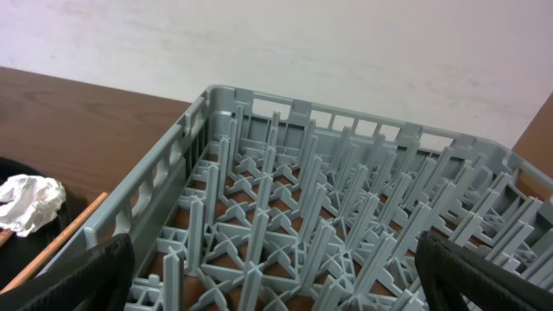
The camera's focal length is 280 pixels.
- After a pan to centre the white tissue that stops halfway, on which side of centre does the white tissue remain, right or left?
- left
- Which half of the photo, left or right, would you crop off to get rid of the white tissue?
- left
